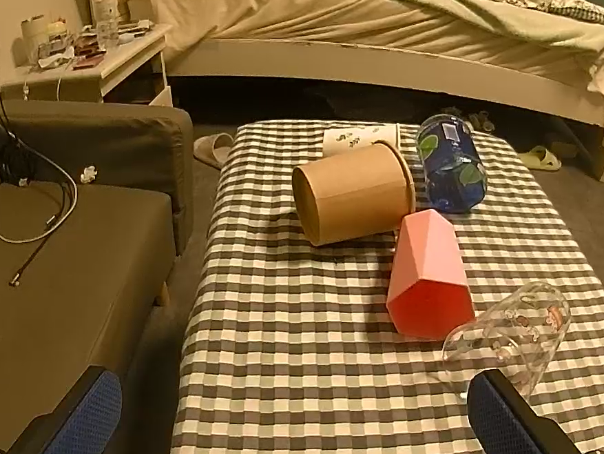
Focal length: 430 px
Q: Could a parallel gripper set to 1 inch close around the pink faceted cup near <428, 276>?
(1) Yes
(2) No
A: 2
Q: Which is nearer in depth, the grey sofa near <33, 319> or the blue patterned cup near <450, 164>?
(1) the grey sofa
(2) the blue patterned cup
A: 2
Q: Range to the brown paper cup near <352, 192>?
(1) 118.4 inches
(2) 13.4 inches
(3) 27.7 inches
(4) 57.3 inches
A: 2
